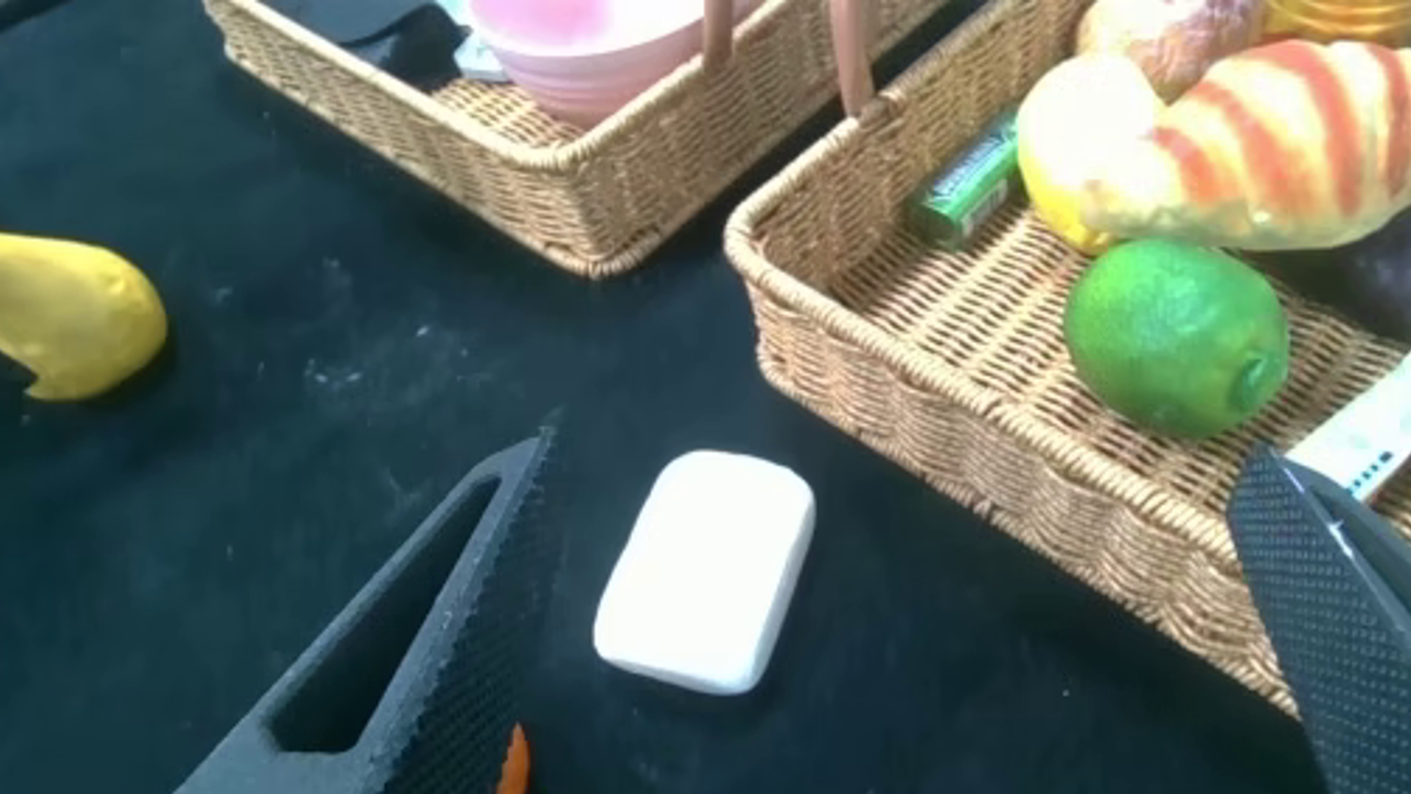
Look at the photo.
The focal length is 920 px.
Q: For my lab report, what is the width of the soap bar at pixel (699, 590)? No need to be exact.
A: 6 cm
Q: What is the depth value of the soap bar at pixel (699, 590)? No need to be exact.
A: 31 cm
